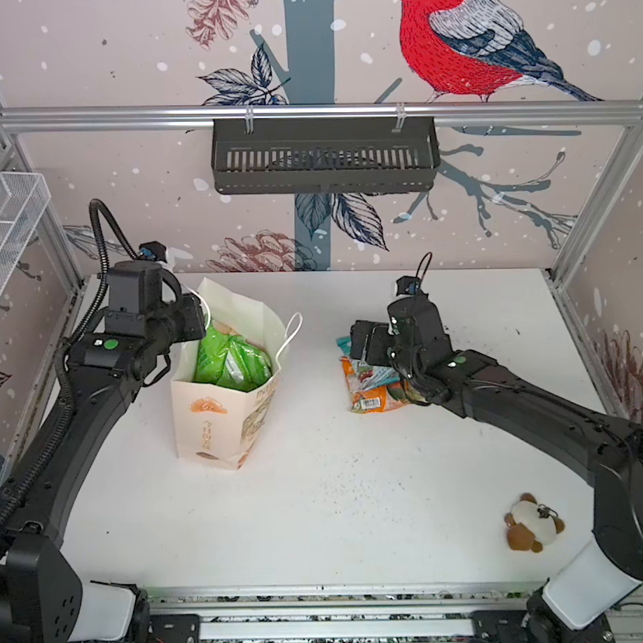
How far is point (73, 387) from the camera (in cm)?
52.3
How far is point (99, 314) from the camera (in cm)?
61.1
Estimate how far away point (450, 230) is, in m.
1.188
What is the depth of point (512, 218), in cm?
115.9
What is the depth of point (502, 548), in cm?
83.7
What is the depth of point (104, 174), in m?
1.063
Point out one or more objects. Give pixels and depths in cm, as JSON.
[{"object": "black hanging metal shelf", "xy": [284, 159], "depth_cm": 106.8}, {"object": "white wire mesh basket", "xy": [11, 204], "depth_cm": 93.4}]
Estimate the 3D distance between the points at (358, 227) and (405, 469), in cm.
55.1
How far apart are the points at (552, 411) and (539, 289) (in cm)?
75.5
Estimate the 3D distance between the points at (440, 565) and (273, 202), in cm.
77.5
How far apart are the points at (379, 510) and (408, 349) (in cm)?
33.4
